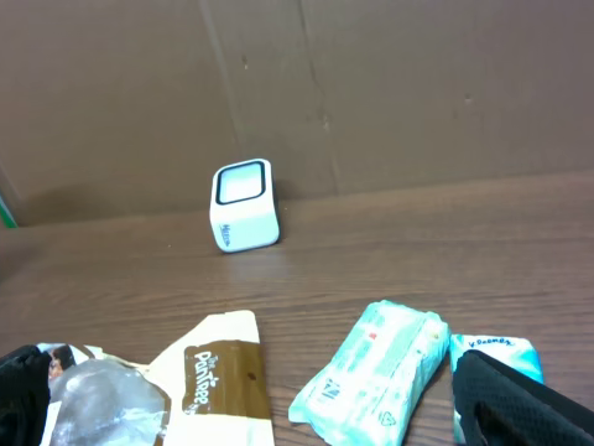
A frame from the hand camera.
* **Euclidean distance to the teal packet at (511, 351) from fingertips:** 23.7 centimeters
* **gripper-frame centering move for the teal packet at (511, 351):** right: 16.2 centimeters, down: 11.4 centimeters
